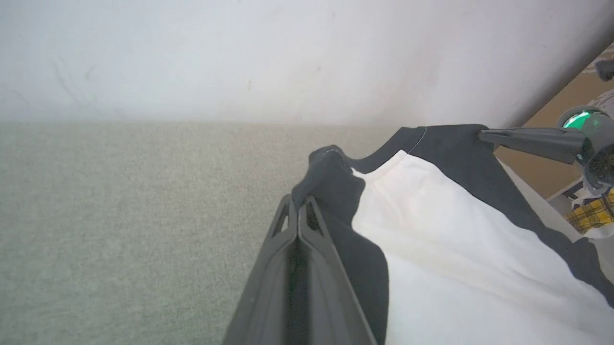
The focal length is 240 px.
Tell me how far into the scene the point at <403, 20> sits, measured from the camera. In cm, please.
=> 41.9 cm
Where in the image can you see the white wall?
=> <239, 58>
